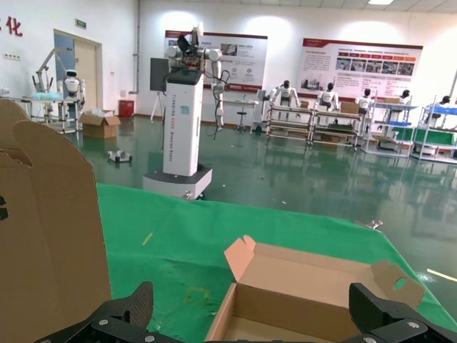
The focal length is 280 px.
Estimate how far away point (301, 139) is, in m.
6.209
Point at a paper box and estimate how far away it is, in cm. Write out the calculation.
Pixel: (97, 126)
Edge pixels: (97, 137), (100, 116)
Span in the image = √((100 - 97)² + (137 - 116)²) = 21 px
Actual span ≈ 35.5 cm
Depth = focal length × actual span / span in the image = 280 × 35.5 / 21 = 473.3 cm
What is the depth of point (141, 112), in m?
6.928
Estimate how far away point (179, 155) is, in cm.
247.4
